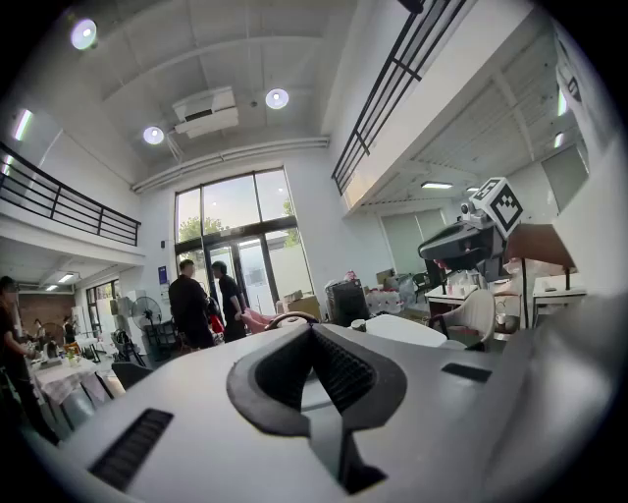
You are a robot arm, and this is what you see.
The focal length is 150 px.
Q: Point x=417, y=192 is how far from the camera (metres)?
A: approximately 3.7 metres
Q: Between point x=336, y=298 and point x=312, y=174, which is further from where the shot was taken?
A: point x=312, y=174
Q: Report the point-to-point distance between point x=317, y=164 and point x=417, y=192. Measure in metres.
A: approximately 3.2 metres
Q: Quick one: point x=317, y=164 nearer the lens than point x=361, y=302? Reply YES or NO.
A: NO
Q: What is the depth value of point x=306, y=205 (metres)?
A: approximately 3.9 metres
Q: what depth is point x=350, y=124 at
Measure in metres.
A: approximately 2.7 metres
Q: How far apart, point to point, are point x=361, y=302 and point x=336, y=298 (metres)?
A: approximately 0.6 metres
Q: How far are point x=306, y=205 and point x=350, y=124 from each other (metres)?
A: approximately 2.3 metres
